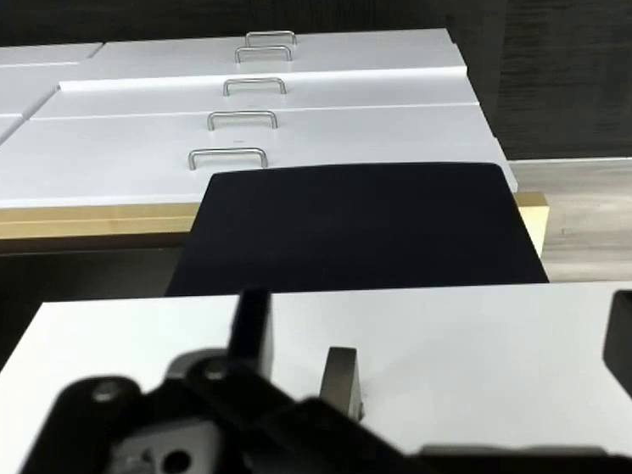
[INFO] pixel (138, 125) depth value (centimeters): 102.3
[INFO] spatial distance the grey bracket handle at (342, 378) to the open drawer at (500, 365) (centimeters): 8.7
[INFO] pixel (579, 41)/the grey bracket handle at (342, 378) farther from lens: pixel (579, 41)
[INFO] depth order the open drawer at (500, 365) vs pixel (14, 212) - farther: pixel (14, 212)
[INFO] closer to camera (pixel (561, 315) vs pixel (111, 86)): pixel (561, 315)
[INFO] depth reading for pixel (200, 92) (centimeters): 114.4
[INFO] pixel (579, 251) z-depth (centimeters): 179.6
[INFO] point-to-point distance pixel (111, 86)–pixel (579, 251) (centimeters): 134.1
